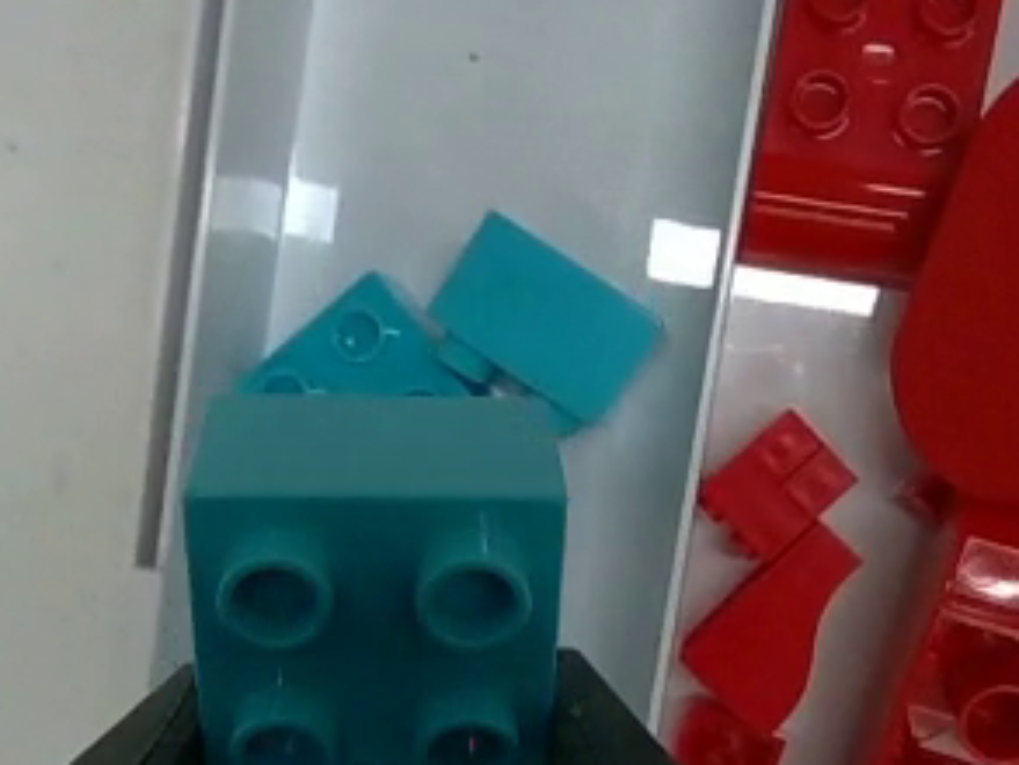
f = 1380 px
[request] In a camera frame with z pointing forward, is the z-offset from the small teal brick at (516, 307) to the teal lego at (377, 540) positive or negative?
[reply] Negative.
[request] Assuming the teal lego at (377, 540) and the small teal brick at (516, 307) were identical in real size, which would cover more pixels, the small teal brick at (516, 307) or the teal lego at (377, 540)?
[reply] The teal lego.
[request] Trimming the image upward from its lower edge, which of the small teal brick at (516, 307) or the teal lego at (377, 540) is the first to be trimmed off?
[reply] The teal lego.
